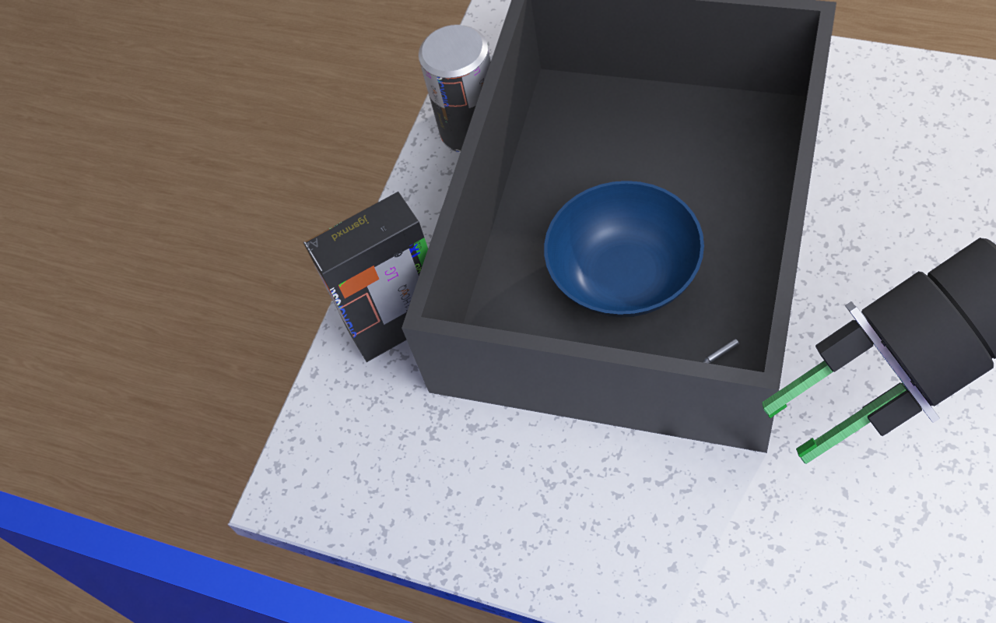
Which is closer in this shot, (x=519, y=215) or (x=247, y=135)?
(x=519, y=215)

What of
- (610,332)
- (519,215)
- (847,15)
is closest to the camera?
(610,332)

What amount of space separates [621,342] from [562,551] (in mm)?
199

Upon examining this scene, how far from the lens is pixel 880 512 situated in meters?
0.896

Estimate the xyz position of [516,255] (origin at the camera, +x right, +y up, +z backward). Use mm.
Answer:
(17, 54, -1063)

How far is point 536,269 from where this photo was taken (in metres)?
1.052

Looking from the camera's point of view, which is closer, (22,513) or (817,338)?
(22,513)

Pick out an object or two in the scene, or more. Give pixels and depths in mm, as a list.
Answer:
- box (372,271): 928 mm
- bowl (624,248): 1046 mm

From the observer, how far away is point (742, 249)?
1.033 metres

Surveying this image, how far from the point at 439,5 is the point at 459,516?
5.403ft

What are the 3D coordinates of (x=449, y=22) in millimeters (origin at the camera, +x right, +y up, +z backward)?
(-102, 605, -2334)

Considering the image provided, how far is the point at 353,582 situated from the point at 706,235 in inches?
37.83

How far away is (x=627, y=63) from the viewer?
3.729 feet

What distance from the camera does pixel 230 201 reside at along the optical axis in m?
2.170

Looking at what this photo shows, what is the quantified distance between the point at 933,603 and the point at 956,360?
0.235 meters

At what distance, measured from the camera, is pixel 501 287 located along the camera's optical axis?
3.435 feet

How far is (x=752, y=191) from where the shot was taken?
1.064 m

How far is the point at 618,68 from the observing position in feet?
3.763
